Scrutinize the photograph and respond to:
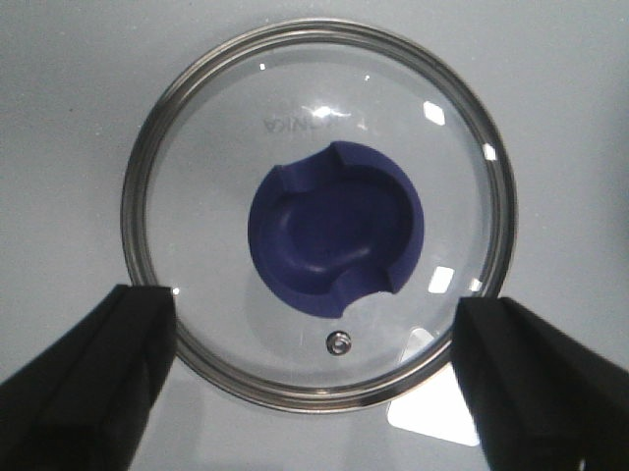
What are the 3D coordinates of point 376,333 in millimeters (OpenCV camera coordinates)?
(29, 56, 225)

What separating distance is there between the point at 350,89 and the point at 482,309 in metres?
0.146

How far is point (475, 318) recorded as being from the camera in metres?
0.093

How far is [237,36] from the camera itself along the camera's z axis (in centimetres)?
21.6

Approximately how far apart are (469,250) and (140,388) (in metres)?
0.176

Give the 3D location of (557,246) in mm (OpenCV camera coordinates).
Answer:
(115, 16, 230)

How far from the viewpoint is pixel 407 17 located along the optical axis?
0.729 feet

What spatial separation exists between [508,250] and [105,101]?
19.4cm

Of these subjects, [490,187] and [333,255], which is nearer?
[333,255]

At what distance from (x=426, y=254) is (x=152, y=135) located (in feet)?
0.444

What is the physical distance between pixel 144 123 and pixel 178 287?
0.248 ft

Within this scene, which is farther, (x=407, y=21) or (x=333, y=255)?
(x=407, y=21)

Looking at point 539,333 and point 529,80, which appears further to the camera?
point 529,80

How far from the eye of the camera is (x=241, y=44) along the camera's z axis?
21.6 centimetres

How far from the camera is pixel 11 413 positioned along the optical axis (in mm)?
67

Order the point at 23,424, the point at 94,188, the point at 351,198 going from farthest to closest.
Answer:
the point at 94,188 → the point at 351,198 → the point at 23,424

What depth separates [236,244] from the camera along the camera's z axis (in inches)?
8.70

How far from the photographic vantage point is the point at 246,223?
0.725 feet

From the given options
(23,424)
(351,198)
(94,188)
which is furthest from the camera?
(94,188)

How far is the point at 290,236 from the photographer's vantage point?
17.1 cm

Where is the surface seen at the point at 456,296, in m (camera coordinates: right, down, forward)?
(0.066, 0.039, 0.227)

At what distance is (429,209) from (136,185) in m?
0.133

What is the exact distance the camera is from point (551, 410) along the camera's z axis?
0.072m
